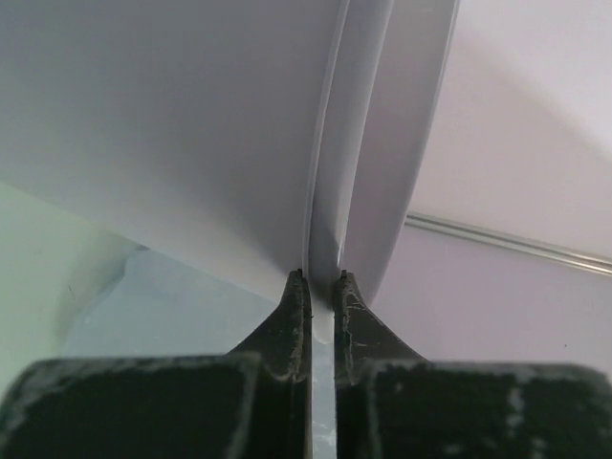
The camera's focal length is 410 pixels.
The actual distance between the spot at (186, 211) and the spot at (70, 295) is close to 27.7 cm.
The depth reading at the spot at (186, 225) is 17.4 cm.
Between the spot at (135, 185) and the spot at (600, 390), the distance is 17.8 cm.
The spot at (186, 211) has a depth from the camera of 17.1 cm.
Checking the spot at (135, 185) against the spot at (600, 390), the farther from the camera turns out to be the spot at (135, 185).
